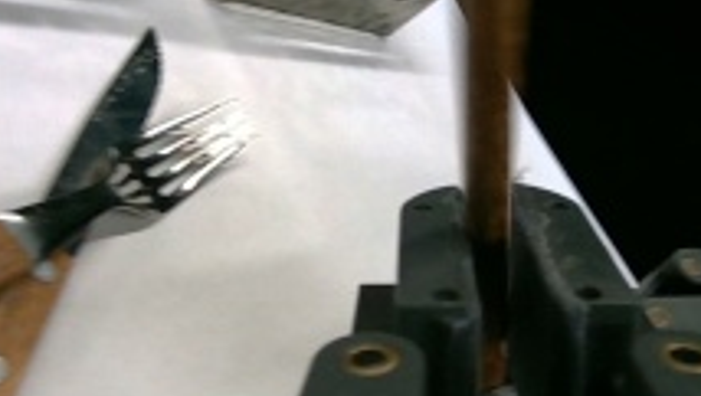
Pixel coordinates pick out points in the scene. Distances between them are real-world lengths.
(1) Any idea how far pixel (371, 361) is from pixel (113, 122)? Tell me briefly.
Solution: Pixel (371, 361) and pixel (113, 122) are 165 millimeters apart.
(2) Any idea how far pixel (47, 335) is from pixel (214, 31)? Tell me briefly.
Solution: Pixel (47, 335) and pixel (214, 31) are 151 millimeters apart.
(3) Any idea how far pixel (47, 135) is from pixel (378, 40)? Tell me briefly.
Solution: Pixel (47, 135) and pixel (378, 40) are 234 millimeters apart.
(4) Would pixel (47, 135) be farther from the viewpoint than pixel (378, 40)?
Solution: no
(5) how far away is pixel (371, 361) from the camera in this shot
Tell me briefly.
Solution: Pixel (371, 361) is at a depth of 71 millimeters.
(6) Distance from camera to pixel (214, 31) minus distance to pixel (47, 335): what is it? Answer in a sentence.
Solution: Pixel (214, 31) sits deeper in the scene than pixel (47, 335), by 115 millimeters.
